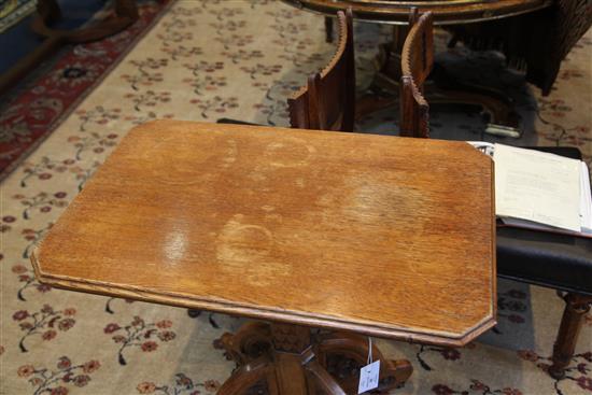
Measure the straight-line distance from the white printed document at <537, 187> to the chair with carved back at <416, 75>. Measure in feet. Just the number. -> 1.3
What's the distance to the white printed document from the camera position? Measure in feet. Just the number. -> 7.1
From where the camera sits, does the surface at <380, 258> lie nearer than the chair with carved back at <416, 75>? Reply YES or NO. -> YES.
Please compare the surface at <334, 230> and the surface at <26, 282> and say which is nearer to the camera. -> surface at <334, 230>
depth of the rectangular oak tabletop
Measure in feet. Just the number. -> 5.8
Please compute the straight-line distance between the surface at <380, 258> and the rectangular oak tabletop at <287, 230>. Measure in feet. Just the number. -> 0.6
